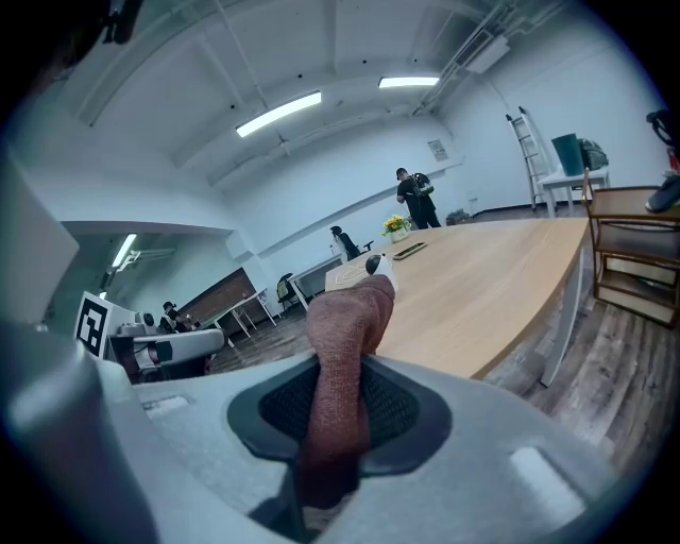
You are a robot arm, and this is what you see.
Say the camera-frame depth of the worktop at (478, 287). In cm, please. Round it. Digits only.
25

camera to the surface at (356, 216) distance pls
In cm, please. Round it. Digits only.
320

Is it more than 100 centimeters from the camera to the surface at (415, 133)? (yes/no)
Yes

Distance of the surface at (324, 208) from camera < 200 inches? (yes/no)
Yes

